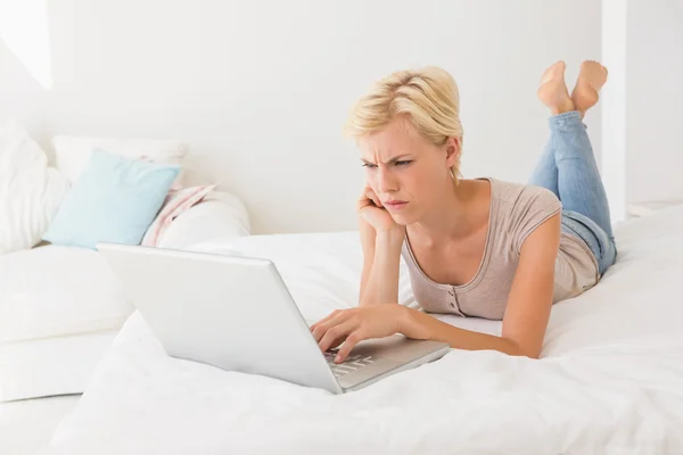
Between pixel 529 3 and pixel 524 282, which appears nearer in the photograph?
pixel 524 282

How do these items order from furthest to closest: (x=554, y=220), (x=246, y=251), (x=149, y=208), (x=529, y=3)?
(x=529, y=3), (x=149, y=208), (x=246, y=251), (x=554, y=220)

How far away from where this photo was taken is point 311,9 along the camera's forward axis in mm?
3959

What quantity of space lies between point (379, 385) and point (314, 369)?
101mm

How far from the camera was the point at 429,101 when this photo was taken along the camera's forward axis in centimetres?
170

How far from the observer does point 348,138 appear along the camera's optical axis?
1755 mm

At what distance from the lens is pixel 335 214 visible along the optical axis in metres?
4.12

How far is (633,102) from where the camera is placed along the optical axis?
343 centimetres

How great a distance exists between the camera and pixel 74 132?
396cm

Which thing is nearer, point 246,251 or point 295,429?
point 295,429

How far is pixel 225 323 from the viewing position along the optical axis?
1.38m

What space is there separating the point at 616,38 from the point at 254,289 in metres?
2.68

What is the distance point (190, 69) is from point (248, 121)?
0.34 m

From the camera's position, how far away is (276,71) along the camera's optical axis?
13.1 ft

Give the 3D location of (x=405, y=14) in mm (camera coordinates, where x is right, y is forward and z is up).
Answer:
(292, 3996, 970)

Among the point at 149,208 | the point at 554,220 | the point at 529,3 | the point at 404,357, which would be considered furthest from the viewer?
the point at 529,3

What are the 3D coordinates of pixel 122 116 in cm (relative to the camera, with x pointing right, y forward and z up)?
(-99, 396, 50)

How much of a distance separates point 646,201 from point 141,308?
2.50 meters

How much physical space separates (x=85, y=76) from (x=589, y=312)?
280 centimetres

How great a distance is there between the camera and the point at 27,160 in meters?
3.60

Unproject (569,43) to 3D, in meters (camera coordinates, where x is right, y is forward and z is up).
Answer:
(1.07, 4.12, 0.86)

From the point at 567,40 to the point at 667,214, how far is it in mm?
1722

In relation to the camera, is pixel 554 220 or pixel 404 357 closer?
pixel 404 357
